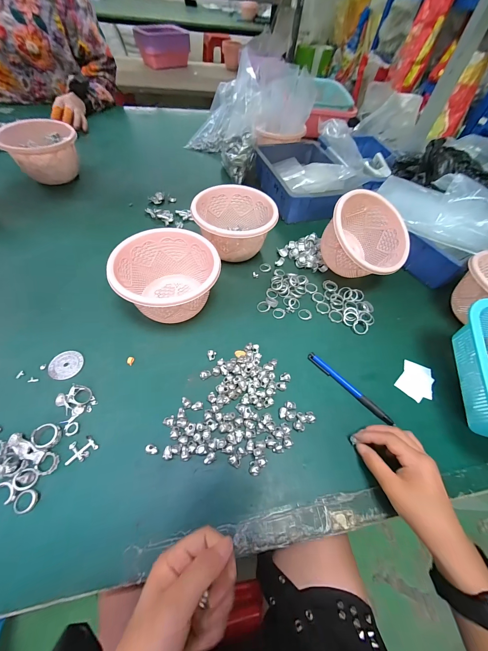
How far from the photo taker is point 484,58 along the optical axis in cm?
147.9

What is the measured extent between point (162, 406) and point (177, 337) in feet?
0.342

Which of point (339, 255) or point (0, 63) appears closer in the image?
point (339, 255)

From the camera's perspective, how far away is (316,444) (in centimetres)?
31.3

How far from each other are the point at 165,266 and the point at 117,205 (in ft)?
0.859

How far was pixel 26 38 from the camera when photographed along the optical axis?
2.268ft

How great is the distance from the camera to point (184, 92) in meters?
1.699

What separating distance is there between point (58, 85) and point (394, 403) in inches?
48.82

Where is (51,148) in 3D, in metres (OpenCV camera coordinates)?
(-0.403, -0.370, 0.527)

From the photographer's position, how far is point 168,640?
0.485ft

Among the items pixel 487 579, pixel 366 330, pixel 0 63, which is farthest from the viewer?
pixel 0 63

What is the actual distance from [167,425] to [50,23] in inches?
44.49

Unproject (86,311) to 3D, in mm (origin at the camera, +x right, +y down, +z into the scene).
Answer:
(-254, -23, 405)

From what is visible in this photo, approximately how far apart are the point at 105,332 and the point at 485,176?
2.425ft

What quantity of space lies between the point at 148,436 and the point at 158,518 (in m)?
0.083

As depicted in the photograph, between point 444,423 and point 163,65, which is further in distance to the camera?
point 163,65

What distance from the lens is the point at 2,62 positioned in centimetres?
71.5

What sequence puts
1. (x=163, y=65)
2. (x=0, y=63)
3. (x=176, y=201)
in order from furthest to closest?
(x=163, y=65) > (x=0, y=63) > (x=176, y=201)

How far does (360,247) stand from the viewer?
50.3cm

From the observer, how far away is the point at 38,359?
1.152ft

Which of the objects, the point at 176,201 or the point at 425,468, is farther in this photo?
the point at 176,201

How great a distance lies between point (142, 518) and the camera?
262 millimetres

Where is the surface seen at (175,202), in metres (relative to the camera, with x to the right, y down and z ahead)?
(-0.158, -0.286, 0.583)
